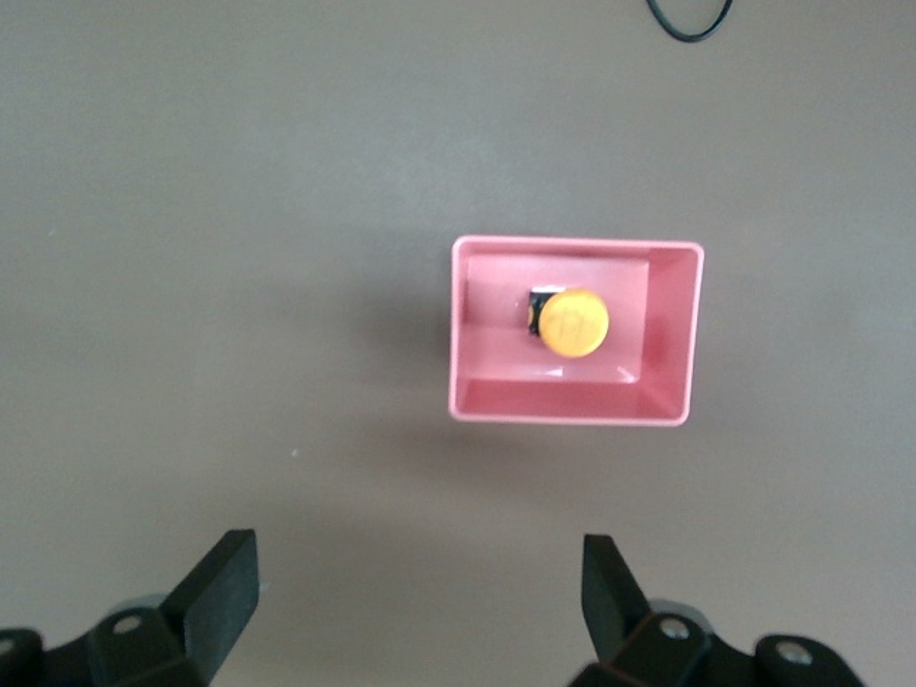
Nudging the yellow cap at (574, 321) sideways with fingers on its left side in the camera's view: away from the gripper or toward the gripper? Away from the gripper
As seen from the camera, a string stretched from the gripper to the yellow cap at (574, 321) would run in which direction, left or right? Right
